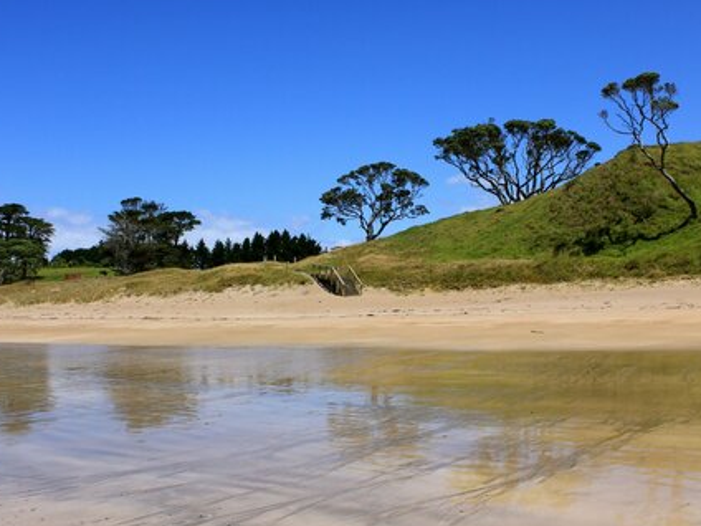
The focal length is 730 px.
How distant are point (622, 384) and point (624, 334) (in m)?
9.04

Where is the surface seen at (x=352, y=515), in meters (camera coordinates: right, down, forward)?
(0.02, 1.93, 5.57)

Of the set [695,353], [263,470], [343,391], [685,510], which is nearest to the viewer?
[685,510]

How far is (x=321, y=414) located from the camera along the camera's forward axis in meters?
10.4

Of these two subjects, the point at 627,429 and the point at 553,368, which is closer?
the point at 627,429

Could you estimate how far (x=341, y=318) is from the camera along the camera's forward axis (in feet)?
103

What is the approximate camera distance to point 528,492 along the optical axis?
19.7 ft

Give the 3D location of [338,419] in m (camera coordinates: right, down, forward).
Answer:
(-0.17, 2.14, 9.95)

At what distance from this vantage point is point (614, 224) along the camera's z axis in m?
45.0

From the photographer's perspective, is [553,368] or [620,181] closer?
[553,368]

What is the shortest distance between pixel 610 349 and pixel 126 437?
12.1 metres

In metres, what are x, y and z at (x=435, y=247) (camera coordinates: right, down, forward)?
(6.09, -1.12, 51.85)

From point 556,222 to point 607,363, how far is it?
3535 cm

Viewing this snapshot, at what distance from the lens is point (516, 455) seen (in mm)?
7314

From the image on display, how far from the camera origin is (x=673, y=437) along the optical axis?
7831mm

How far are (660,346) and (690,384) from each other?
6.19 meters

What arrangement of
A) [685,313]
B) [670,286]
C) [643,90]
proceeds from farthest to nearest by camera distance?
[643,90] → [670,286] → [685,313]

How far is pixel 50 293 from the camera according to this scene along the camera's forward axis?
46.7 metres

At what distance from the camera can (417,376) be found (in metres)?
14.2

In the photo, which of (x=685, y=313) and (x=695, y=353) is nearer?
(x=695, y=353)

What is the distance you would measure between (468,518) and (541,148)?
74493 mm

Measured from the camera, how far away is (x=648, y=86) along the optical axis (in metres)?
45.5

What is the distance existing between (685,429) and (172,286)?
37965mm
